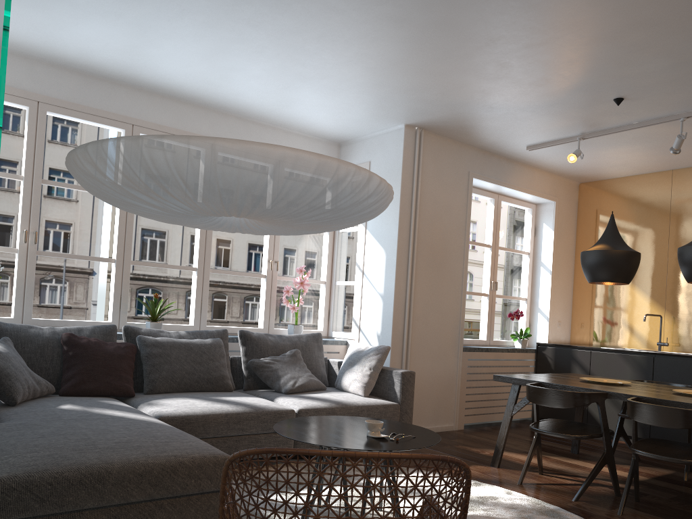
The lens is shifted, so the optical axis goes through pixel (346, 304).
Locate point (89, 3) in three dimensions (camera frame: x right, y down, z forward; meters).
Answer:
(-1.51, -1.77, 3.52)

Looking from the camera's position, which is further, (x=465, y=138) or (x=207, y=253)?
(x=465, y=138)

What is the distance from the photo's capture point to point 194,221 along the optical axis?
283cm

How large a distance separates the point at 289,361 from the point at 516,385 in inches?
69.2

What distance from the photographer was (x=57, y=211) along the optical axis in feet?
175

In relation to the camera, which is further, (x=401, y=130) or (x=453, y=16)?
(x=401, y=130)

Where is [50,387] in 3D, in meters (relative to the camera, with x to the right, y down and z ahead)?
(-1.80, 0.51, 3.64)

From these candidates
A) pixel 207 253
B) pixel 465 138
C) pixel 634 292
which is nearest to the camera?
pixel 207 253

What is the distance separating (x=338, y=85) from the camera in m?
4.53

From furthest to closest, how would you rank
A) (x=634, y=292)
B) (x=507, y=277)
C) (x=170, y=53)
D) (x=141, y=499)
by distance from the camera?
1. (x=507, y=277)
2. (x=634, y=292)
3. (x=170, y=53)
4. (x=141, y=499)

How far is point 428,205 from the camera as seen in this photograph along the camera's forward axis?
555cm

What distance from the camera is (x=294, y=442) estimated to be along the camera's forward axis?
4.02m

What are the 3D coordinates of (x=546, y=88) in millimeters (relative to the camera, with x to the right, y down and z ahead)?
(1452, -1567, 4330)

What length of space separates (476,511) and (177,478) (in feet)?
5.65

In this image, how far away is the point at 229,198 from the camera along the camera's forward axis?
232cm

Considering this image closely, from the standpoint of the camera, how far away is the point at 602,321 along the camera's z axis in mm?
6750

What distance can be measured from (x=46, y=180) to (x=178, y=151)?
9.44 ft

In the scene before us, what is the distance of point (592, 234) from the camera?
6913 millimetres

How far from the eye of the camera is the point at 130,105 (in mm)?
4786

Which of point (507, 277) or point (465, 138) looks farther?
point (507, 277)

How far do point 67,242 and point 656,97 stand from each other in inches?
2221

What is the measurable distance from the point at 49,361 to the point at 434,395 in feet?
10.9

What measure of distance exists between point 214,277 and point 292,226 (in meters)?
52.2
